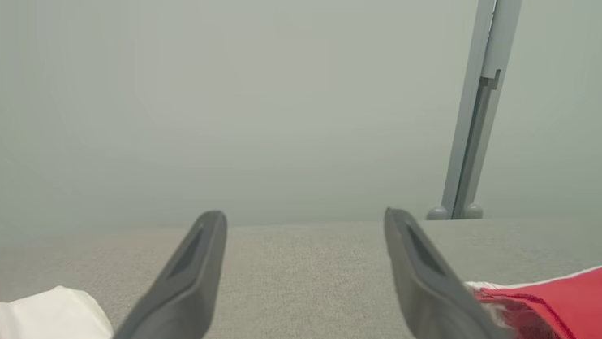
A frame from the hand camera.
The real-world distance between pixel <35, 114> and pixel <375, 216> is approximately 606 millimetres.
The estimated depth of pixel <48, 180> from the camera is 678 millimetres.
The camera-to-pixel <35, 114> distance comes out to 635 millimetres.
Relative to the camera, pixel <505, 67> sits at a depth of 689 millimetres.
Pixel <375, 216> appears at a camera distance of 770 millimetres.
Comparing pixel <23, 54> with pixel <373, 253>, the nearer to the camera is pixel <373, 253>.
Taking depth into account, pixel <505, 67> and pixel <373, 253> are 484 millimetres apart.
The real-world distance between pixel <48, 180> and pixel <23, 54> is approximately 206 millimetres.
